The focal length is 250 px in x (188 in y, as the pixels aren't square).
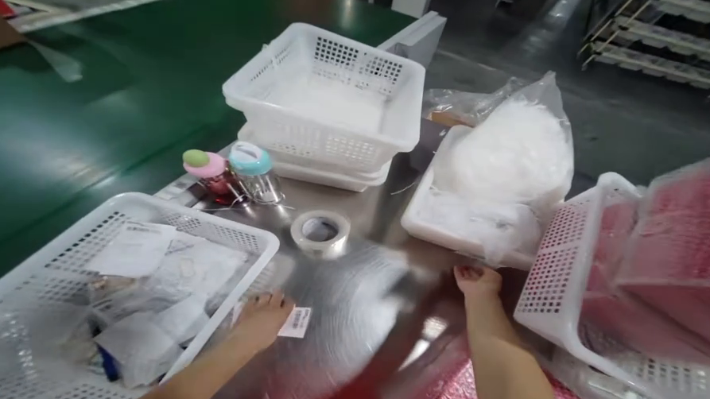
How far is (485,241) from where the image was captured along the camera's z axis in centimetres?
42.1

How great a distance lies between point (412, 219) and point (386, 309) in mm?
252

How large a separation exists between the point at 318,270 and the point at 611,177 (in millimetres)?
586

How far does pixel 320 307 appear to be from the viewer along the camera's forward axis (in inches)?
19.26

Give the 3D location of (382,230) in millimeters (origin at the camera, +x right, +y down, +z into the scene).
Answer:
(81, 121, 734)

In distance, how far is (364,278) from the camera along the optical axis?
20.85 inches

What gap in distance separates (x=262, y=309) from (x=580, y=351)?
0.43 m

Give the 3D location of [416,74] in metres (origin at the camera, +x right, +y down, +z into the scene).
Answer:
(0.144, -0.376, 0.620)

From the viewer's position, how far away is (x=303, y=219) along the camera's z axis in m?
0.55

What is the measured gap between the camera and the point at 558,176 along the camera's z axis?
1.499 ft

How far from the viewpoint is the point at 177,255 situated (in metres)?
0.52

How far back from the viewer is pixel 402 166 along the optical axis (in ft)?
2.64

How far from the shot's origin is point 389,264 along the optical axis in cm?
55.3

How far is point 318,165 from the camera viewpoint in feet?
1.78

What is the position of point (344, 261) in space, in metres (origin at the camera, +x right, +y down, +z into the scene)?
(-0.023, 0.188, 0.560)
